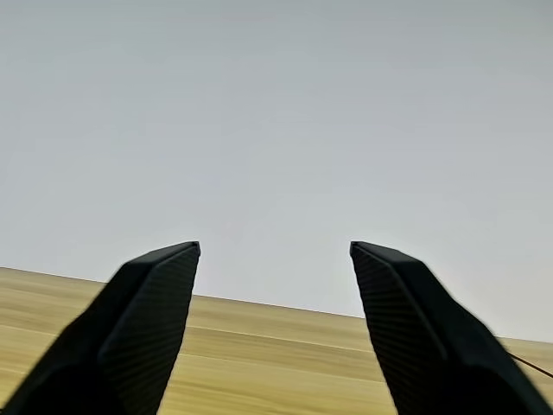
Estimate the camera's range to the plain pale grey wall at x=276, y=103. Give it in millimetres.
733 millimetres
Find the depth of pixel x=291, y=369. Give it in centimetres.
44.3 centimetres
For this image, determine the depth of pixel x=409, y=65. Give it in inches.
27.0 inches
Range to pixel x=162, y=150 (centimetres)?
77.2 centimetres
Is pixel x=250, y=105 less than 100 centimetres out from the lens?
yes
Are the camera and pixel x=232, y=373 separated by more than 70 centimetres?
no
